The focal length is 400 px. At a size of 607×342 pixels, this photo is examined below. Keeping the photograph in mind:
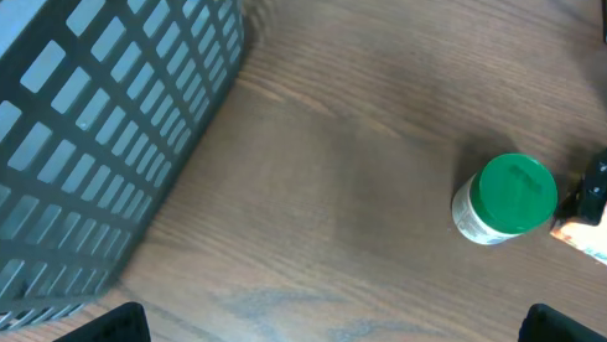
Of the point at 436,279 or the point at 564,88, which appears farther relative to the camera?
the point at 564,88

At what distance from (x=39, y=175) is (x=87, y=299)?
6.46 inches

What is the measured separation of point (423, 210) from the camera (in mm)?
403

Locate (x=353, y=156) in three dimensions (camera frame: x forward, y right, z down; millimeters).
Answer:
(426, 54, -15)

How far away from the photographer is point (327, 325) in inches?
14.71

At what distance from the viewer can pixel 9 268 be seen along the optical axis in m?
0.236

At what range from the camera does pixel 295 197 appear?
1.363 ft

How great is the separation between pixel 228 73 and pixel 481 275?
0.326 meters

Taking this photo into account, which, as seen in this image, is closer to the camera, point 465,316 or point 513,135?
point 465,316

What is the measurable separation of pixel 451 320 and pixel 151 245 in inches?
11.83

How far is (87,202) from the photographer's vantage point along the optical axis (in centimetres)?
28.1

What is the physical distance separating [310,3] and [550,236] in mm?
377

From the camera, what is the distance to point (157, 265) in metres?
0.400

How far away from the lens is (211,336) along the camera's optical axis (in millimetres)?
377

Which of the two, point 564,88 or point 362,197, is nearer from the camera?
point 362,197

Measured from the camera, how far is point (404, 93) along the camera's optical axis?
448mm

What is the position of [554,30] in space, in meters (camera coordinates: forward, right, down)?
(0.465, 0.301, -0.169)

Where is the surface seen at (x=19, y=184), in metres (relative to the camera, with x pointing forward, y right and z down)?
(0.214, -0.144, 0.007)

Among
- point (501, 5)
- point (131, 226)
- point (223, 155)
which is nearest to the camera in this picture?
point (131, 226)

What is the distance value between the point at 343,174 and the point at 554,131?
0.779ft

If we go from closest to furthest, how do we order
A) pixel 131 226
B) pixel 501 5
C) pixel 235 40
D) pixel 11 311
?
pixel 11 311 → pixel 131 226 → pixel 235 40 → pixel 501 5

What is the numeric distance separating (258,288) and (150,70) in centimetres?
21.8

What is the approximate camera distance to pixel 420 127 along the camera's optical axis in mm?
434
